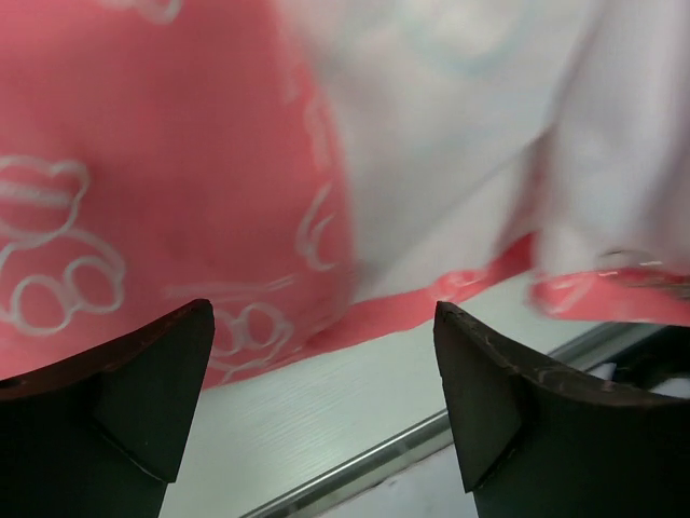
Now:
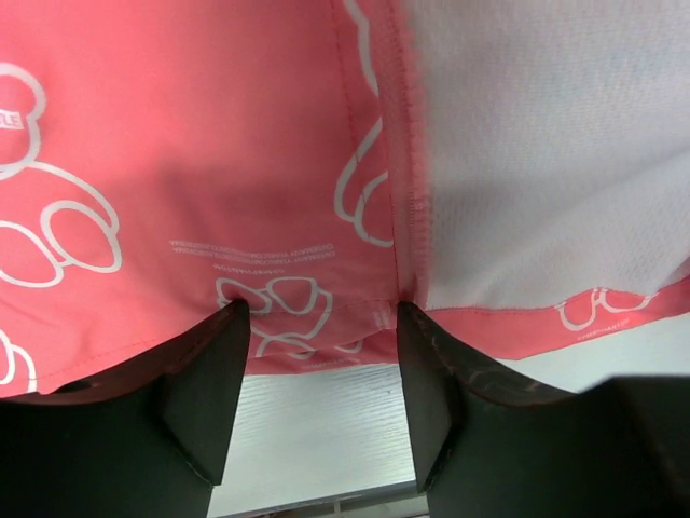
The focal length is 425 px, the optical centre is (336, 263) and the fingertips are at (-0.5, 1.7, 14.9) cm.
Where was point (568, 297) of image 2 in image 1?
[434, 280]
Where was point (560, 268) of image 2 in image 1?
[430, 260]
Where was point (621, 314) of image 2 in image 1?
[466, 287]
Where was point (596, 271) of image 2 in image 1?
[451, 259]
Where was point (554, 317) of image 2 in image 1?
[426, 296]
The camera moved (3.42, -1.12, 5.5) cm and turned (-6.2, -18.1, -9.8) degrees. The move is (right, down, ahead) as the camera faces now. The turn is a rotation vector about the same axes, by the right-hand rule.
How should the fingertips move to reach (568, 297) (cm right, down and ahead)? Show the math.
In image 1: (434, 280)
Lens distortion: small
Without the rotation = (434, 280) rotated by (6.2, 18.1, 9.8) degrees = (590, 264)
Disparity in y = 264 - 297 = -33 px
Pixels from centre = 264 - 263 = 1 px
Depth = (focal length · move down - pixels from centre · move ahead) / disparity = (425 · (-1.12) - 1 · 5.5) / (-33) = (-476 - 5.5) / (-33) = -481.5 / (-33) = 14.6 cm
Right of the camera = (x - centre x) · depth / focal length = (568 - 336) · 14.6 / 425 = 8.0 cm
Down from the camera = (y - centre y) · depth / focal length = (297 - 263) · 14.6 / 425 = 1.2 cm
From the fingertips = (right, down, depth) - fingertips = (8.0, 1.2, 14.6) - (-0.5, 1.7, 14.9) = (8.5, -0.5, -0.3) cm
Between the fingers? no
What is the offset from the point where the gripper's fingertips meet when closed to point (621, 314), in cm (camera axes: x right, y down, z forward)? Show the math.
In image 1: (466, 287)
Lens distortion: small
Without the rotation = (466, 287) rotated by (6.2, 18.1, 9.8) degrees = (630, 279)
Disparity in y = 279 - 314 = -35 px
Pixels from centre = 279 - 263 = 16 px
Depth = (focal length · move down - pixels from centre · move ahead) / disparity = (425 · (-1.12) - 16 · 5.5) / (-35) = (-476 - 88) / (-35) = -564 / (-35) = 16.1 cm
Right of the camera = (x - centre x) · depth / focal length = (621 - 336) · 16.1 / 425 = 10.8 cm
Down from the camera = (y - centre y) · depth / focal length = (314 - 263) · 16.1 / 425 = 1.9 cm
From the fingertips = (right, down, depth) - fingertips = (10.8, 1.9, 16.1) - (-0.5, 1.7, 14.9) = (11.3, 0.2, 1.2) cm
Between the fingers? no
